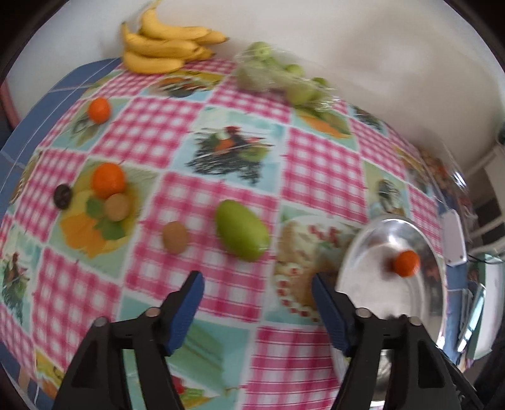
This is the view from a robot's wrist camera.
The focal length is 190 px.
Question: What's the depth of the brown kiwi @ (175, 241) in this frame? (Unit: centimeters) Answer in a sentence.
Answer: The range from the camera to the brown kiwi @ (175, 241) is 14.2 cm.

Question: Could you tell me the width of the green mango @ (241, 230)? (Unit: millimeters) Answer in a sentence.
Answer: Measured across, the green mango @ (241, 230) comes to 37 mm.

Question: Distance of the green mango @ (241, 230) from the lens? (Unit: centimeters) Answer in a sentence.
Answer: In this image, the depth of the green mango @ (241, 230) is roughly 14.5 cm.

